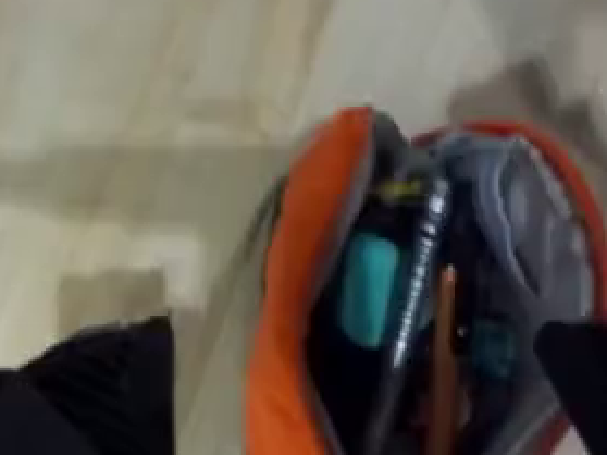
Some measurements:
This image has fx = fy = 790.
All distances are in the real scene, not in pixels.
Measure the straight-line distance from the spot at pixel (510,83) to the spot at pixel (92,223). 18.6 cm
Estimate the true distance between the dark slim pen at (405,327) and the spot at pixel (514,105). 11.7 cm
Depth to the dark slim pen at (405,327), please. 29.7 cm
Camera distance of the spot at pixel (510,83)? 35.6 cm
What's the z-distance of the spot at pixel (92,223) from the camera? 32.9 cm
